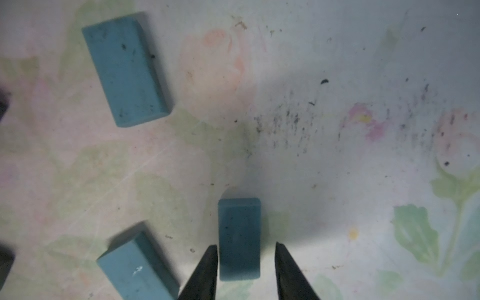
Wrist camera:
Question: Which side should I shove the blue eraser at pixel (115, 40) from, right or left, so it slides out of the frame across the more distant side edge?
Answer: left

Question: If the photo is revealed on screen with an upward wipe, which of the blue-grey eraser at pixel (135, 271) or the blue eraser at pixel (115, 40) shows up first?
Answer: the blue-grey eraser

